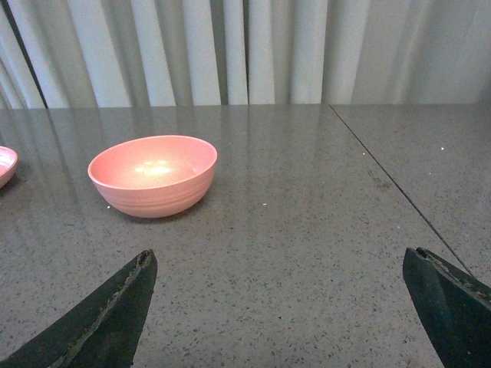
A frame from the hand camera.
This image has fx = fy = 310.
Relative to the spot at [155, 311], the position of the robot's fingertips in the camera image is higher.
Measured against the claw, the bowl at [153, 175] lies left.
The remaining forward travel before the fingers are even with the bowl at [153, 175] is 0.269 metres.
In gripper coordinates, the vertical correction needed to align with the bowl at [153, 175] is 0.113 metres down.
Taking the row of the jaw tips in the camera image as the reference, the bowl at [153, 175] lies above it.
